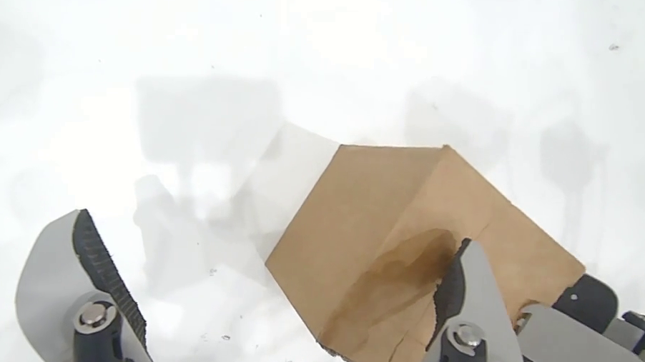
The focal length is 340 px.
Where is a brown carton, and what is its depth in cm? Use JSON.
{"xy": [361, 260], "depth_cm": 11.9}
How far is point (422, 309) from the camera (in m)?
0.121
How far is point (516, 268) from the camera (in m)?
0.132
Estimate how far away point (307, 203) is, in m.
0.181
